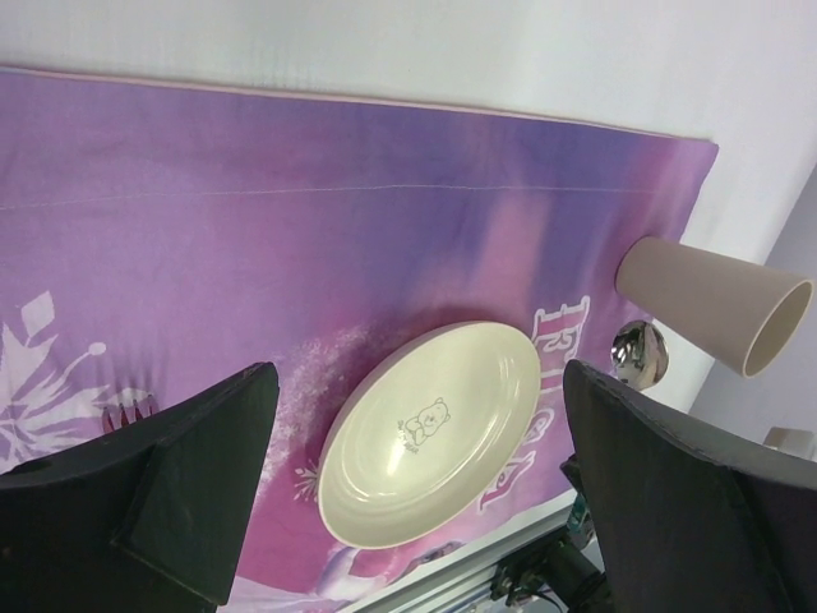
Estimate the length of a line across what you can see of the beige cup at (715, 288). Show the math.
True span ≈ 14.2 cm
Opposite edges: (641, 240), (790, 337)
Span in pixels = √((790 - 641)² + (337 - 240)²) = 178 px
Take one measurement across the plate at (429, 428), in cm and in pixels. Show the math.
True span ≈ 19.3 cm
Opposite edges: (329, 529), (524, 334)
Span in pixels = √((524 - 329)² + (529 - 334)²) = 276 px
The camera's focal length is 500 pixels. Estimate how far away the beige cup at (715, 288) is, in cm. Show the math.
Distance = focal length · true span / span in pixels = 500 · 14.2 / 178 = 39.9 cm
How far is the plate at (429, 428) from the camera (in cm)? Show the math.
Distance = focal length · true span / span in pixels = 500 · 19.3 / 276 = 35.0 cm
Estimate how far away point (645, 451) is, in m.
0.09
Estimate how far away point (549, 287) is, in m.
0.39
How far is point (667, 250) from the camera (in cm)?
42.2
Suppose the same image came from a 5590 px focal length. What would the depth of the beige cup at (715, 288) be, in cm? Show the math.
Distance = focal length · true span / span in pixels = 5590 · 14.2 / 178 = 445.9 cm
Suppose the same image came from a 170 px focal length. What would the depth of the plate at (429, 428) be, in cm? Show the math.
Distance = focal length · true span / span in pixels = 170 · 19.3 / 276 = 11.9 cm
